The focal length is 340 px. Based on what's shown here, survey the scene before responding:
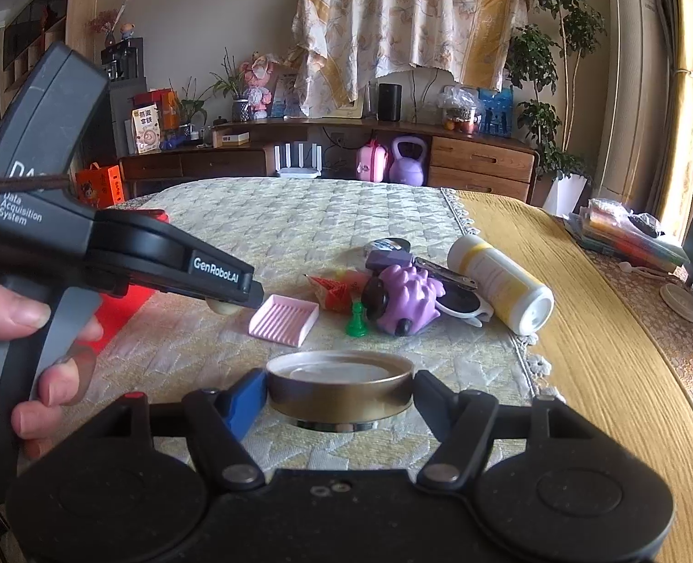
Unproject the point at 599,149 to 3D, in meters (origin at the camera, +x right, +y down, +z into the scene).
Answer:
(1.327, -0.708, 1.330)

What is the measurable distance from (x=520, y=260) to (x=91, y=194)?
103.18 inches

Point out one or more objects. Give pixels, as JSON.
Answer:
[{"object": "gold jar lid", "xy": [340, 387]}]

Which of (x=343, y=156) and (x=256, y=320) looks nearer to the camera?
(x=256, y=320)

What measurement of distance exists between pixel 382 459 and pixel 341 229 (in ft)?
0.985

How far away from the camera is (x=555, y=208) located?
4.712 feet

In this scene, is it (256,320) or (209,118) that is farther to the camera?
(209,118)

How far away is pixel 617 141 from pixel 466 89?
819 mm

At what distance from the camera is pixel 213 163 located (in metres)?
1.757

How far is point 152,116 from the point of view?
1838 mm

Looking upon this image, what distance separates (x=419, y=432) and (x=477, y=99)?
1.734 m

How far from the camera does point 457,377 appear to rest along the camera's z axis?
0.709ft

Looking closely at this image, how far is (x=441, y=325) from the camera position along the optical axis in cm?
26.4

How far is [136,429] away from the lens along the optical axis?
0.066 metres

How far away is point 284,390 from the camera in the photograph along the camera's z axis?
4.58 inches

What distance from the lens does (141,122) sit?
1.783 metres

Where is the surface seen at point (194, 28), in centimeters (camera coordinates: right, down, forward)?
(-98.9, -168.8, 162.6)

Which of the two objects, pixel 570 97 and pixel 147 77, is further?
pixel 147 77
